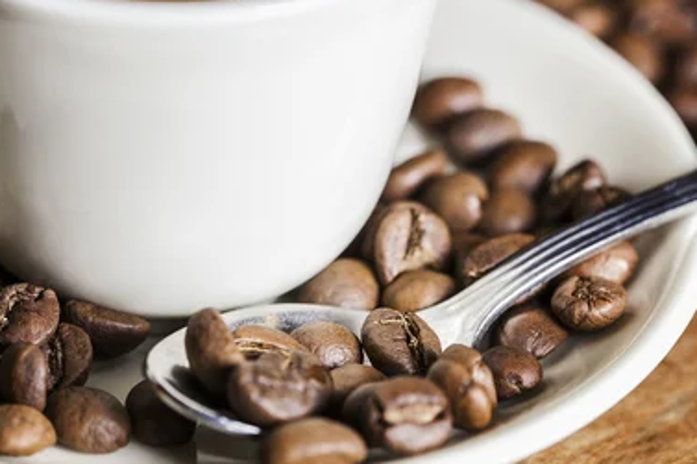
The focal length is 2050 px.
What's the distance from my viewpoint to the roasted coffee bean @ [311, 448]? 8.6 in
